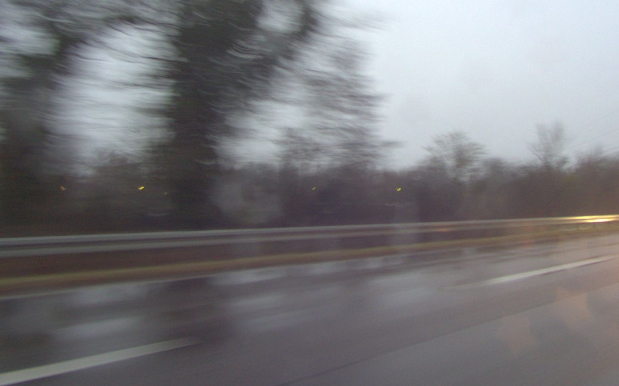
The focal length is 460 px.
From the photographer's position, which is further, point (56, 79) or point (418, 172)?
point (418, 172)

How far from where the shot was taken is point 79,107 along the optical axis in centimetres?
2203

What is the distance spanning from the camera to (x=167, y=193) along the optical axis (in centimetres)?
2233

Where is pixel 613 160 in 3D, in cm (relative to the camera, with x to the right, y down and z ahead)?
(2818, -295, 4039)

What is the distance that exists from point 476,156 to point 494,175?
2198 millimetres

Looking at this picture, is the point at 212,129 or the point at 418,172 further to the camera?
the point at 418,172

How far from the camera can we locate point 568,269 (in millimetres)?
9102

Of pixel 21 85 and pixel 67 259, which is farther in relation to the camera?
pixel 21 85

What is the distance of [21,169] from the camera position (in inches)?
728

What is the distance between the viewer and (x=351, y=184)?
118ft

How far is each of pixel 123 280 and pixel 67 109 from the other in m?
16.2

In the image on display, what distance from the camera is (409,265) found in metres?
10.3

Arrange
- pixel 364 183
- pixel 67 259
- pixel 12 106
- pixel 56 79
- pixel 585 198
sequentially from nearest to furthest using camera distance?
pixel 67 259 → pixel 12 106 → pixel 56 79 → pixel 364 183 → pixel 585 198

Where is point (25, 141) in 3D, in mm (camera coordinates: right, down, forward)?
(-11012, -1935, 18894)

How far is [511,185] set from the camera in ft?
126

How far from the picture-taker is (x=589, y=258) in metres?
10.8

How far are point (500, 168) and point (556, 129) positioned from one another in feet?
21.5

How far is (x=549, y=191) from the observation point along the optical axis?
127ft

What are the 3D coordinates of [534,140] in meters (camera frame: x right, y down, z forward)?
(20.12, -4.51, 39.57)

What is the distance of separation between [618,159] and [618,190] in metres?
3.67

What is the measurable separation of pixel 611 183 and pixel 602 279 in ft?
142

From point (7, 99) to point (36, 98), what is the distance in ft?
7.93

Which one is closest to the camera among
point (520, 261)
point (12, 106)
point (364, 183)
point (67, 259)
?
point (520, 261)
